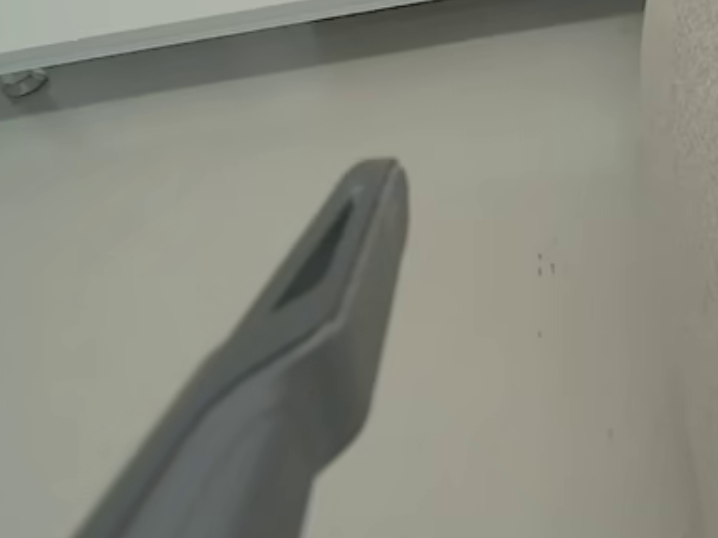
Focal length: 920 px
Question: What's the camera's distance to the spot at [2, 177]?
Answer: The camera is 866 millimeters from the spot at [2, 177].

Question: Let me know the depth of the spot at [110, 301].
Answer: It's about 725 millimeters away.

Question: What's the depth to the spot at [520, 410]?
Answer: Close to 560 millimeters.

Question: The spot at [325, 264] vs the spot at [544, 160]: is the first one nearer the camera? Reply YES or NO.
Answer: YES.

